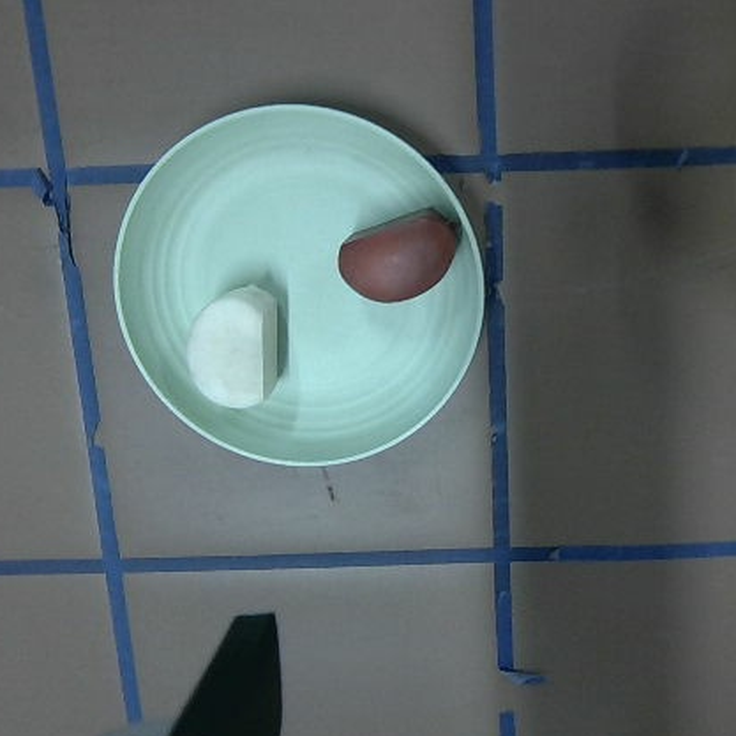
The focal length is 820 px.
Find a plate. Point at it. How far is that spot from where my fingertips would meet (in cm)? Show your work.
Where the fingertips would meet: pixel (523, 633), depth ≈ 16.0 cm
Plate: pixel (256, 196), depth ≈ 44.9 cm
Forward = object depth − fingertip depth = 44.9 − 16.0 = 28.9 cm
Right of the fingertips ≈ -12.4 cm
Down from the fingertips ≈ -13.6 cm
Straight-line distance = √(forward² + right² + down²) = √(28.9² + (-12.4)² + (-13.6)²) = 34.3 cm
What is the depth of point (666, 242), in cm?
45.9
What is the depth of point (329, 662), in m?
0.52
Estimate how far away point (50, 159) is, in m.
0.45
